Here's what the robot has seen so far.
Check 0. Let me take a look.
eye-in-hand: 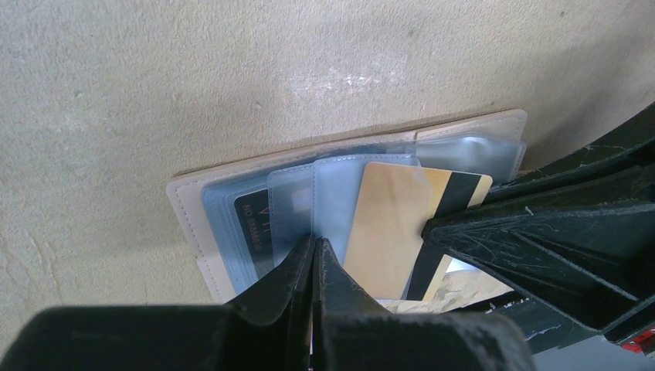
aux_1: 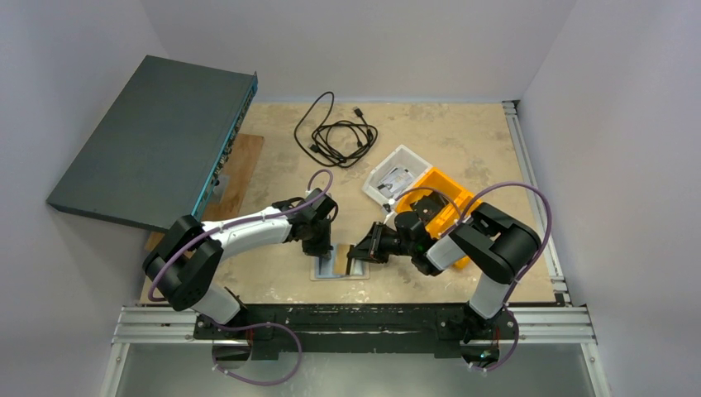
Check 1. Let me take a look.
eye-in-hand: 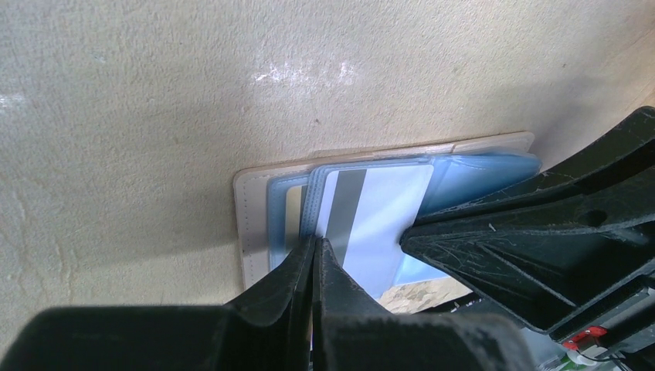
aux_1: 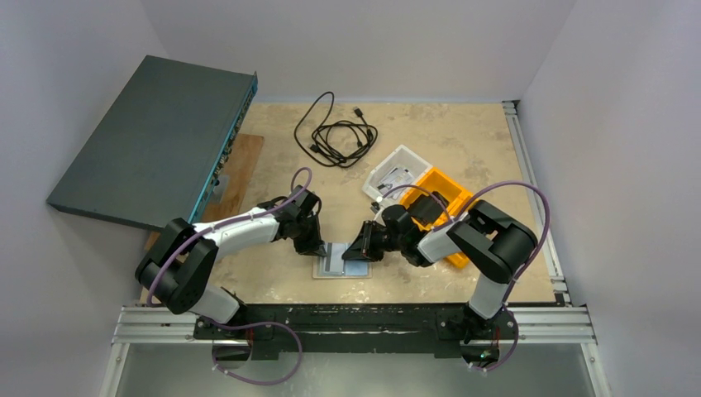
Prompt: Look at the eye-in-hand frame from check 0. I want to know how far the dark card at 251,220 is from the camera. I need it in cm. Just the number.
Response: 14.2

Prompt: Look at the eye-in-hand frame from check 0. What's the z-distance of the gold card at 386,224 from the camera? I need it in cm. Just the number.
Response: 15.3

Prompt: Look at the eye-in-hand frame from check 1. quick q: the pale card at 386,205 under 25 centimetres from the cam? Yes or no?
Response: yes

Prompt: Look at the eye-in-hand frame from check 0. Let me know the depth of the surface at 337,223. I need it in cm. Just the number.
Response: 14.9

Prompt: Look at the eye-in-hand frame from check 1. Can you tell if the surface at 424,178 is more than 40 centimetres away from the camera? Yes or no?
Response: no

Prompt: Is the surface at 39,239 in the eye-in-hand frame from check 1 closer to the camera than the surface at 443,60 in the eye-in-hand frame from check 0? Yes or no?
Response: yes

